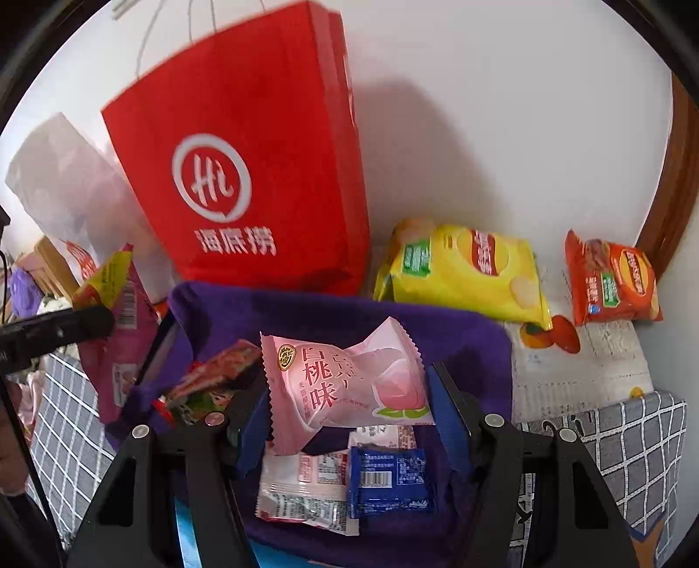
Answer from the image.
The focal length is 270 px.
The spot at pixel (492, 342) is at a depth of 20.2 cm.
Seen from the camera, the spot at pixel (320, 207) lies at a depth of 18.8 cm.
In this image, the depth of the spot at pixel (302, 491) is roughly 14.4 cm.
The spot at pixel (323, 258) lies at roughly 22.4 cm from the camera.
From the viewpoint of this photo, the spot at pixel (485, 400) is 17.3 cm away.
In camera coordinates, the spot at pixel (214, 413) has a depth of 7.5 cm.
